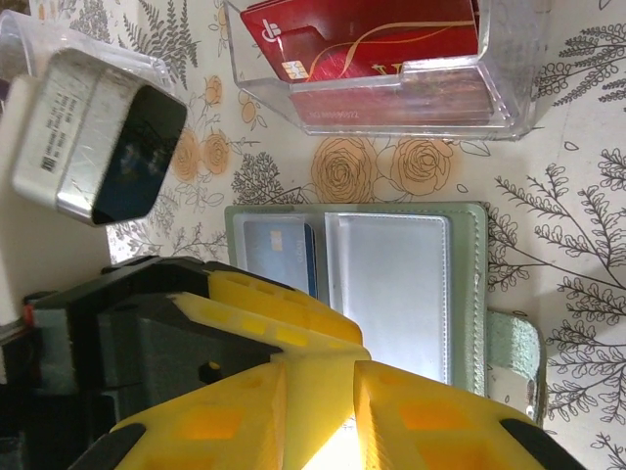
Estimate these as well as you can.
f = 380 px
The blue credit card near (279, 247) within 300mm of the fingers' ends? Yes or no?
Yes.
How far ahead of your fingertips is the red credit card near (311, 39), counting only the way the gripper faces in mm? Just the number.
86
lateral delta fingertips to the red credit card near (311, 39)
[mm] Just the number. Use signs: + is right.
-2
To point my fingers straight at the red credit card near (311, 39), up or down in my image?
up
